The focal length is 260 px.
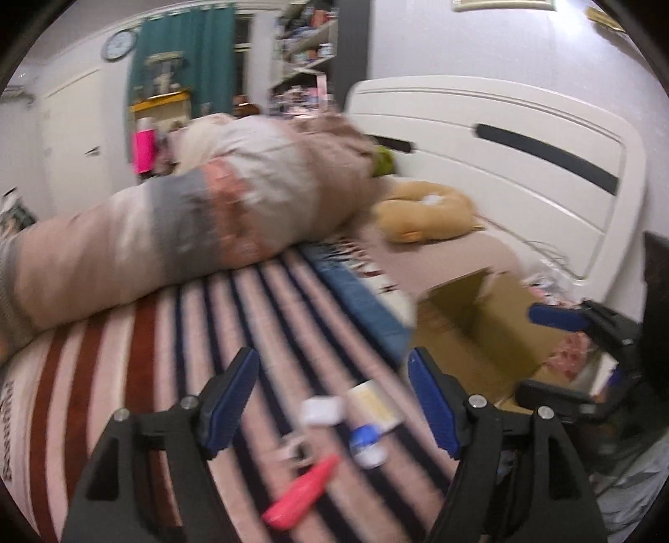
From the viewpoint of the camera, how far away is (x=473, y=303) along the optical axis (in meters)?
0.351

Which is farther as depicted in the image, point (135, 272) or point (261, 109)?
point (261, 109)

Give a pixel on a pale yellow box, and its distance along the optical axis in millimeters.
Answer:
(376, 403), 326 millimeters

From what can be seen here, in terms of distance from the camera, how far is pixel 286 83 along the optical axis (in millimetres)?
1797

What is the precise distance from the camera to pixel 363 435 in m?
0.287

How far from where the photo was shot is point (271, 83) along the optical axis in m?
2.100

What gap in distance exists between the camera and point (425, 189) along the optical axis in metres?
0.712

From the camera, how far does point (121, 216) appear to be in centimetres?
39.9

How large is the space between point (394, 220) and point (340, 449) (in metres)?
0.480

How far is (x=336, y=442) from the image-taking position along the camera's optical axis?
0.290 m

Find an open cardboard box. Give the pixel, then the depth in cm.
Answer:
(481, 330), 36.0 cm

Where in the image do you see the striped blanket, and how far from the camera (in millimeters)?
(251, 318), 482 millimeters

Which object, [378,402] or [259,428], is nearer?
[259,428]

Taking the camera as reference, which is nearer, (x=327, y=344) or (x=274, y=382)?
(x=274, y=382)

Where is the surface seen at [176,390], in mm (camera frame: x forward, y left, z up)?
(325, 250, -171)

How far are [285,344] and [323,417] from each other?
159 mm

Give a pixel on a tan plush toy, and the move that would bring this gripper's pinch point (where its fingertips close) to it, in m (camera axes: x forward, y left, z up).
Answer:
(427, 213), offset (0.436, -0.222, 0.199)

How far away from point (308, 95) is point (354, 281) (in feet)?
6.094

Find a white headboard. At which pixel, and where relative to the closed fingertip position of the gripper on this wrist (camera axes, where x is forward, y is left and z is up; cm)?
[523, 167], offset (42.6, -57.1, 38.1)

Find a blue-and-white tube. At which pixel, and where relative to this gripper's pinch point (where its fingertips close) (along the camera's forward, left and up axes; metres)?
[368, 443], offset (0.148, -0.045, -0.170)

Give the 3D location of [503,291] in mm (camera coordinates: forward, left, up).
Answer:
(331, -260, -14)

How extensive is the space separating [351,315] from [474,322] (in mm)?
234

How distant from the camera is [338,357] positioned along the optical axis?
41.3 centimetres
